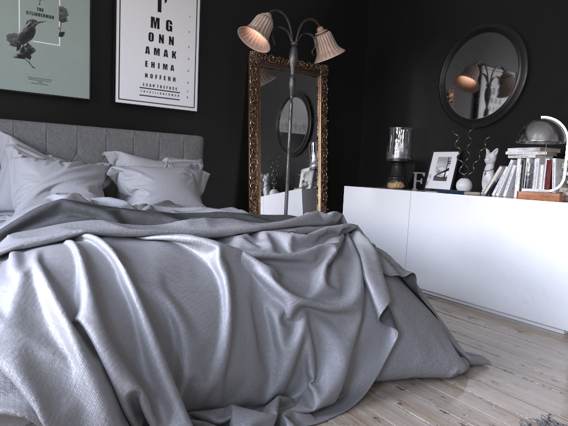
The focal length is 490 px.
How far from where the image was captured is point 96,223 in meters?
2.20

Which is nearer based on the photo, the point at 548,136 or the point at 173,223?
the point at 173,223

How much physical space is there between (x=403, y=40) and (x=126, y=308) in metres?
4.57

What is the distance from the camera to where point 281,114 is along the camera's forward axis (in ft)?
16.9

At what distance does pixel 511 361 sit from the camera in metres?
2.76

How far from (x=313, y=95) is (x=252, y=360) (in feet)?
13.0

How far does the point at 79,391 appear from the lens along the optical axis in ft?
5.04

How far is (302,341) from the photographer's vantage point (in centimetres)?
206

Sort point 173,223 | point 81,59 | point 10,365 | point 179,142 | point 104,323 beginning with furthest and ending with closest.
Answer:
point 179,142 → point 81,59 → point 173,223 → point 104,323 → point 10,365

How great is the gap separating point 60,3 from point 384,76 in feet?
10.9

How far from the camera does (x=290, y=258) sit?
7.30 feet

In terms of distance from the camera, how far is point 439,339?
96.9 inches

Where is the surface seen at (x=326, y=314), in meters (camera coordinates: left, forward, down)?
(-0.19, 2.18, 0.41)

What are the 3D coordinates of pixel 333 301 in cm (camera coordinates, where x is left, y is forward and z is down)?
(-22, 222, 36)

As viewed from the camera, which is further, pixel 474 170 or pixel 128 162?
pixel 474 170

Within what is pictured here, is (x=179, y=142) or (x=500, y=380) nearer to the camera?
(x=500, y=380)

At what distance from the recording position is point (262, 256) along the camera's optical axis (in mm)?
2171

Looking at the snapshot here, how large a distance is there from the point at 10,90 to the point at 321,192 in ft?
10.2

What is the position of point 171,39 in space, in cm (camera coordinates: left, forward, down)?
(102, 448, -167)

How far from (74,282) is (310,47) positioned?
4284mm

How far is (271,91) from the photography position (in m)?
5.09

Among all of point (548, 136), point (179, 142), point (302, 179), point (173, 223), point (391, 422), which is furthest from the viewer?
point (302, 179)

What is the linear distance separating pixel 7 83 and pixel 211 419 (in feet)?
10.8
